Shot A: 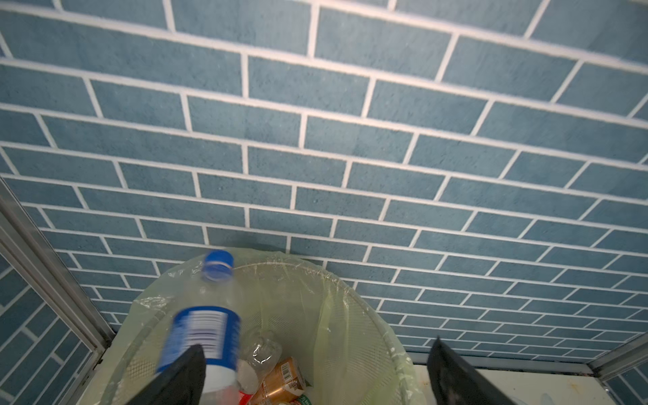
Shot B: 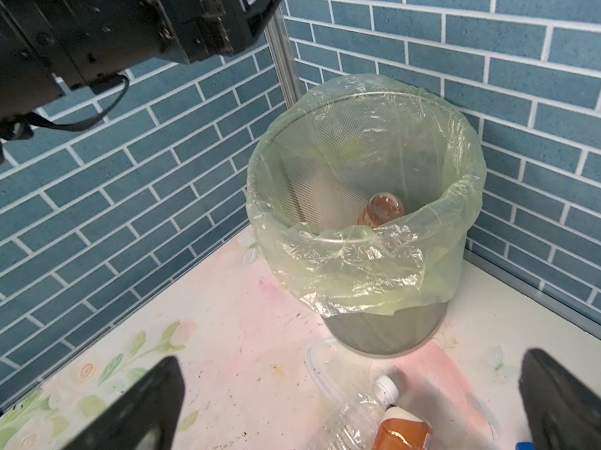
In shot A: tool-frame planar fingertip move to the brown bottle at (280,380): Left: 2.1 in and down: 11.7 in.
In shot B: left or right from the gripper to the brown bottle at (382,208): Right.
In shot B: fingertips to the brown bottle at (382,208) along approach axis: 15.5 in.
